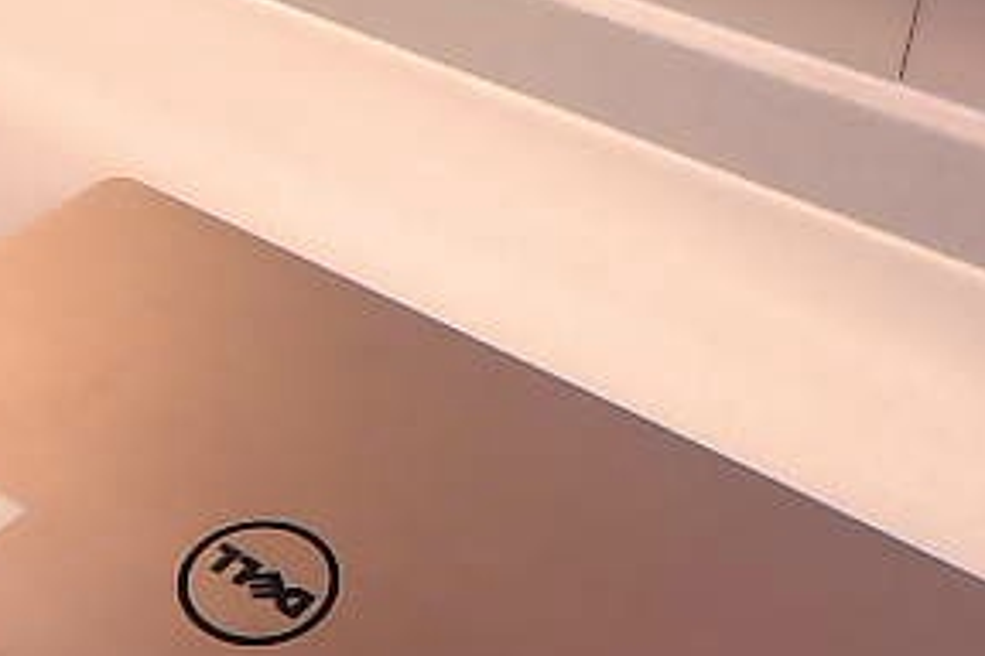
2.5 inches of clearance, enough for the round logo? Write 1 for yes and 0 for no. 1
How far back from the lens is the round logo? A rough figure will do. About 15 inches
